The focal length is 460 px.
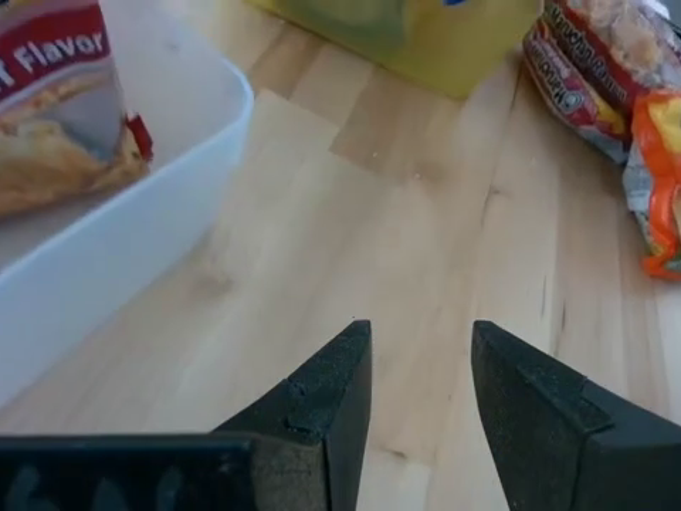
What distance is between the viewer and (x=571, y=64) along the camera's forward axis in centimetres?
29.3

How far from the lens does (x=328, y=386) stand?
0.072 metres

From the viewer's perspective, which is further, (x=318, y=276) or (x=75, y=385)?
(x=318, y=276)

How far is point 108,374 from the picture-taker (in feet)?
0.498

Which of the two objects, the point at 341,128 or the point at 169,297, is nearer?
the point at 169,297

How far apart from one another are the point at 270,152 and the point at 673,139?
0.213 meters

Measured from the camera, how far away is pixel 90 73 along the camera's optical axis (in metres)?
0.148

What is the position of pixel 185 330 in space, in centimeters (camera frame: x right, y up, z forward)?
(-5.4, -2.6, 16.6)

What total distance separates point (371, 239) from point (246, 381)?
0.084 m

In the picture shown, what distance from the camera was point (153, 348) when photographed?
0.159 meters

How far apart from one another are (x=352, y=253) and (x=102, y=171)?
0.325ft

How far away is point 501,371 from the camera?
8.3cm

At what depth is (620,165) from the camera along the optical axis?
306 mm

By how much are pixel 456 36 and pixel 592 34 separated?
10.9cm

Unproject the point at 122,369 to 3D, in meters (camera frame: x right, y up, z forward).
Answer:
(-0.069, -0.037, 0.153)

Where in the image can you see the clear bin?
(136,213)

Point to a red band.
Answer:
(9,85)

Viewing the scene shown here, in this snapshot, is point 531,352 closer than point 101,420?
Yes

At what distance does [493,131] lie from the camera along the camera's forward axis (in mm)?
281
